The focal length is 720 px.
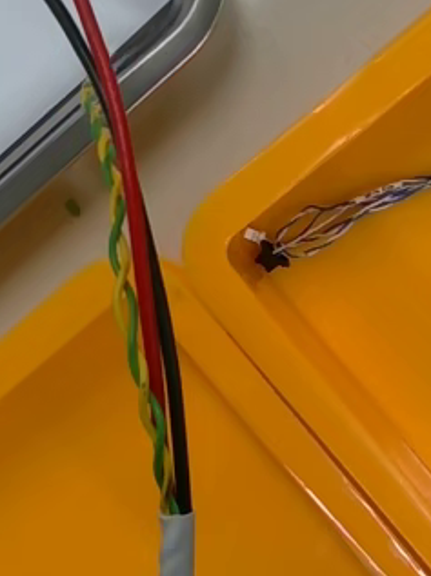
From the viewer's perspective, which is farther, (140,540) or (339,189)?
(140,540)

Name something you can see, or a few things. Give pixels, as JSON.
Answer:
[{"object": "cable", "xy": [131, 309]}]

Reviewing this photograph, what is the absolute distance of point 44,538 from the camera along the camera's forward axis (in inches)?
13.05

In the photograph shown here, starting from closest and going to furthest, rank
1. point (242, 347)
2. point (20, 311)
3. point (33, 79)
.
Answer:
point (242, 347), point (33, 79), point (20, 311)

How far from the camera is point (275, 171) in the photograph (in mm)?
239

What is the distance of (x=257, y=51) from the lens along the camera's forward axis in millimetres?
295

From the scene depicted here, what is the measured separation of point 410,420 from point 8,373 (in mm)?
175

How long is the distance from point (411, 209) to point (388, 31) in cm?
7.3

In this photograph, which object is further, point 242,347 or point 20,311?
point 20,311

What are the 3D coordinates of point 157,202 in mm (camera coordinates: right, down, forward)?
(-25, -36, 306)

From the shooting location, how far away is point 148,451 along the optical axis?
323 mm

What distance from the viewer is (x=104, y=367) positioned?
1.041ft

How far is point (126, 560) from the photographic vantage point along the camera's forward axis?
33.3cm

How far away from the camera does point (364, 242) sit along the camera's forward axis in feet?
1.007

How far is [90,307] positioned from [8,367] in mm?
37

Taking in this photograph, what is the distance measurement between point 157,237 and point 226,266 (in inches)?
2.88

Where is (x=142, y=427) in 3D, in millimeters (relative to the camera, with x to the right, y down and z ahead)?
(-33, 63, 321)

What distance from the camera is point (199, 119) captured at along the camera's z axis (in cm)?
30.0
